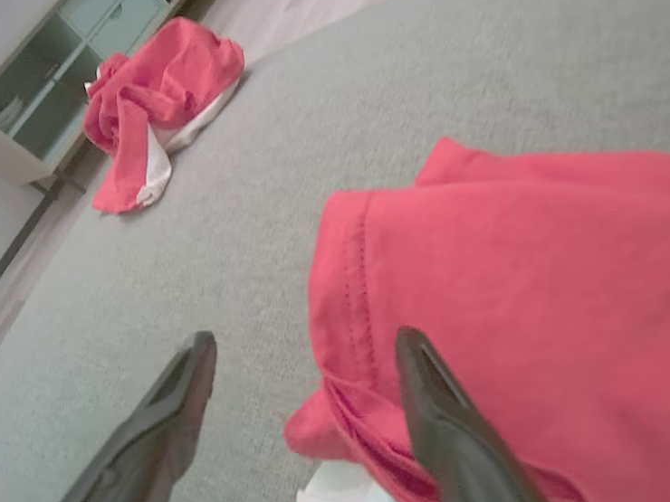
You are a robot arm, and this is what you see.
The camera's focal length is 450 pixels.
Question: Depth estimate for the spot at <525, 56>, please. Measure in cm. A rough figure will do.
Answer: 21 cm

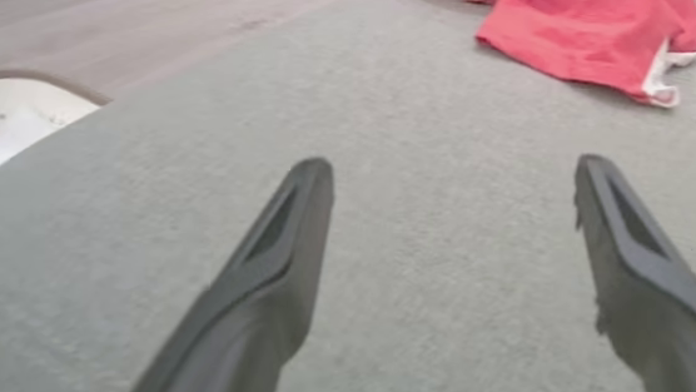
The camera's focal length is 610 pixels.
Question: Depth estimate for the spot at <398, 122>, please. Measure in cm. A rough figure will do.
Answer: 32 cm

